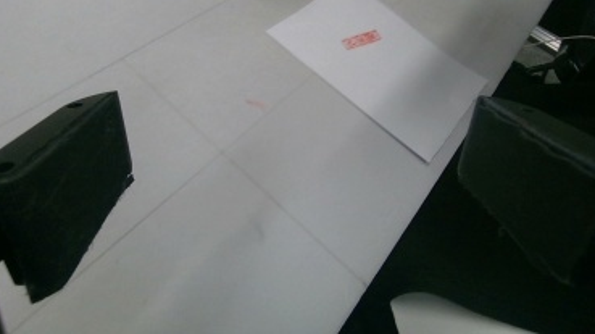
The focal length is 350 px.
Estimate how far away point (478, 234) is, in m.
0.222
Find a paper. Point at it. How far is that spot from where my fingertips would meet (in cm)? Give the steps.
Where the fingertips would meet: at (286, 125), depth ~ 10.8 cm
Paper: at (407, 84), depth ~ 26.2 cm
Ahead = object depth - fingertip depth = 26.2 - 10.8 = 15.4 cm
Right of the fingertips ~ 9.7 cm
Down from the fingertips ~ -3.7 cm
Total distance = sqrt(ahead**2 + right**2 + down**2) = sqrt(15.4**2 + 9.7**2 + (-3.7)**2) = 18.6 cm
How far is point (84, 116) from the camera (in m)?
0.072
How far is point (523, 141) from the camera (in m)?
0.067
